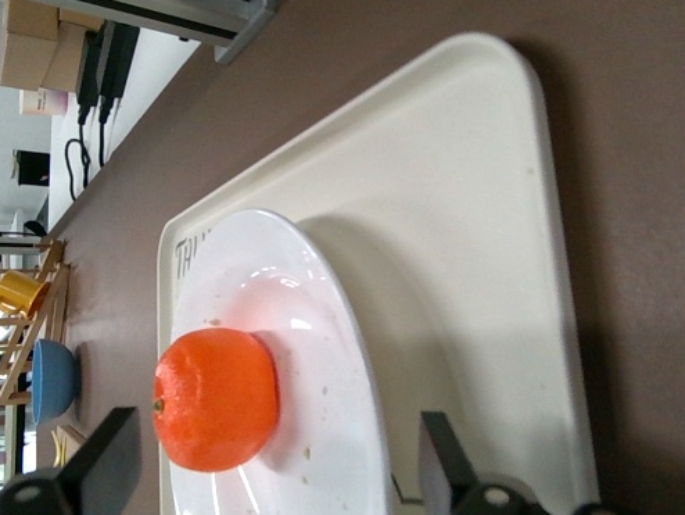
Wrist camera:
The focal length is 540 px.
Measured from the camera, the closer of the spot at pixel (492, 211) and the spot at pixel (139, 77) is the spot at pixel (492, 211).
Of the two, the spot at pixel (542, 245) and the spot at pixel (131, 65), the one nearest the camera is the spot at pixel (542, 245).
In this photo, of the spot at pixel (523, 188) and the spot at pixel (325, 50), the more distant one is the spot at pixel (325, 50).
